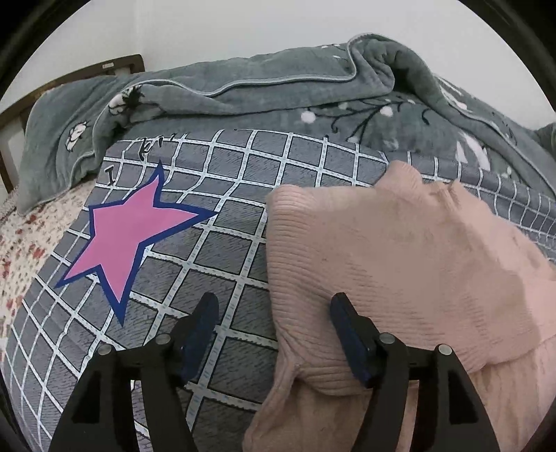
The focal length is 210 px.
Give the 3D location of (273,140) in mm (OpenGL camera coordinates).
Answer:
(-2, 119, -231)

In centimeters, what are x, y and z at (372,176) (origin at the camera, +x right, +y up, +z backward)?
(11.7, 7.8, -23.0)

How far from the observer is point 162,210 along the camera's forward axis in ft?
0.612

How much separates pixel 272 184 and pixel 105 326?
20.5cm

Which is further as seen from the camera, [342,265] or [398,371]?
[342,265]

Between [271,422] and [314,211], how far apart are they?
0.135 m

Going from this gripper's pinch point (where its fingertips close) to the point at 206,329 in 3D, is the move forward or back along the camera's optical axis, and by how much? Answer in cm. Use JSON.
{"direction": "back", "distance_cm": 3.7}

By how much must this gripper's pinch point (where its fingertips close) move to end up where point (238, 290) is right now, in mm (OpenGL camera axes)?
(-23, 3, -5)

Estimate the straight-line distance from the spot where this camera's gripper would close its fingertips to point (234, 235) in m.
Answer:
0.064

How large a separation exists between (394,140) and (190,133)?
268 mm

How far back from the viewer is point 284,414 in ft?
0.240

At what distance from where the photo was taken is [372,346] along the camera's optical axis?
70mm

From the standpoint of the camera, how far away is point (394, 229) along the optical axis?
6.21 inches

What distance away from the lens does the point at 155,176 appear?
22.4 centimetres

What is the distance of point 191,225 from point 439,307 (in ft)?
0.658

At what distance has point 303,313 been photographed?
0.107 meters

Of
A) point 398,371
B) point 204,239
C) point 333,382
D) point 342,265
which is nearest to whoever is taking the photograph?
point 398,371

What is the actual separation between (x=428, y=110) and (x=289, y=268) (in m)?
0.314

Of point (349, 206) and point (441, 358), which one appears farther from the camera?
point (349, 206)

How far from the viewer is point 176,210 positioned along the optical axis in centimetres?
18.7

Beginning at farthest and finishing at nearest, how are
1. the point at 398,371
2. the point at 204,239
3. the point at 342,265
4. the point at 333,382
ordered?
the point at 204,239, the point at 342,265, the point at 333,382, the point at 398,371

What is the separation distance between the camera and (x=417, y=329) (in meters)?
0.096

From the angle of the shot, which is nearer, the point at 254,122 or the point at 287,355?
the point at 287,355

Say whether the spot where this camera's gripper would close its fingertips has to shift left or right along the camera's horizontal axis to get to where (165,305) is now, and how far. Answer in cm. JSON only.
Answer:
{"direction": "left", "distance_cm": 7.2}

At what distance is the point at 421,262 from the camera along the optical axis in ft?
0.435

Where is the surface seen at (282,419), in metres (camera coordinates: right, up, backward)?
(0.003, -0.079, -0.072)

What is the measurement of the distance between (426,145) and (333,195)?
18.4 cm
